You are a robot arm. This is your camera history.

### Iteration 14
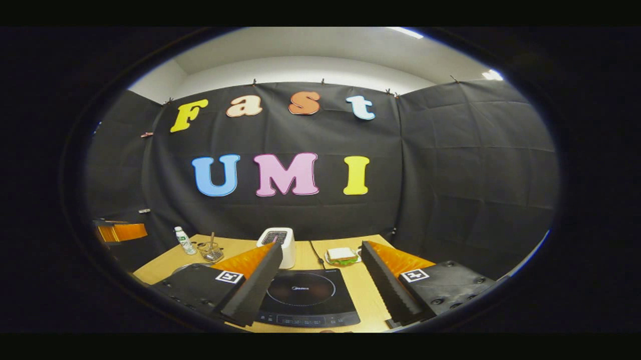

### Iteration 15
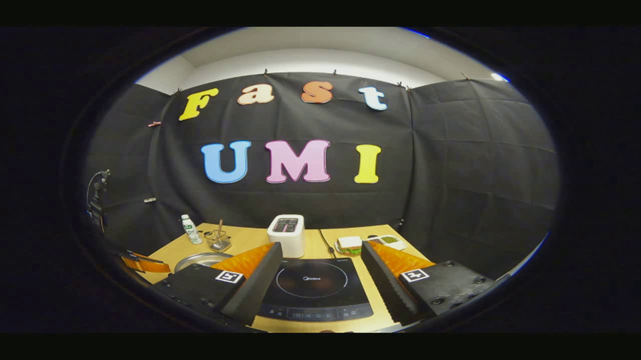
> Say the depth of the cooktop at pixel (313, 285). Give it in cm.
That's 33.9 cm.
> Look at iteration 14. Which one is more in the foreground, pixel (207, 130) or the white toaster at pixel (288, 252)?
The nearer one is the white toaster at pixel (288, 252).
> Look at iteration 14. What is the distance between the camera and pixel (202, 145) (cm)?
The depth is 64.2 cm.
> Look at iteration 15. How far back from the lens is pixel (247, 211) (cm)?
78.5 cm.
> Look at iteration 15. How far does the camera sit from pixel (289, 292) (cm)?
The camera is 29.8 cm from pixel (289, 292).
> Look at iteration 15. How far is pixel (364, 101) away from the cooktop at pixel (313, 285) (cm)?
It comes to 103.4 cm.
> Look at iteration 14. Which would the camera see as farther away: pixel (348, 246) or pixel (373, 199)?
That's pixel (373, 199).
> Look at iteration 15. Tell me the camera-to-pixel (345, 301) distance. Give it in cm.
Maybe 26.9 cm.
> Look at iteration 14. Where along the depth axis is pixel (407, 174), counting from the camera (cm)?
Close to 84.5 cm.
